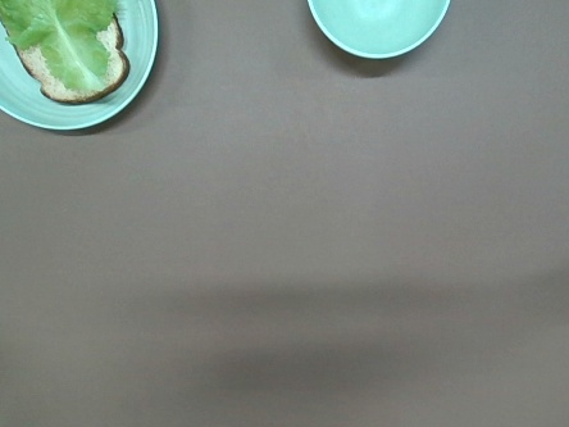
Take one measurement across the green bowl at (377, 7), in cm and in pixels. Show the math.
Actual span ≈ 12.7 cm
Opposite edges: (310, 8), (446, 8)
Apparent span = 446 - 310 = 136 px
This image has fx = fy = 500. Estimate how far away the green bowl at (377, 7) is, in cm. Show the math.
Depth = focal length × actual span / apparent span = 500 × 12.7 / 136 = 46.7 cm
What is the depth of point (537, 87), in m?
0.519
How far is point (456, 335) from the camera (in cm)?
56.8
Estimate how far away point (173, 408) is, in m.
0.576
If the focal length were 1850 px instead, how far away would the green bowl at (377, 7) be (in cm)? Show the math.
Depth = focal length × actual span / apparent span = 1850 × 12.7 / 136 = 172.8 cm
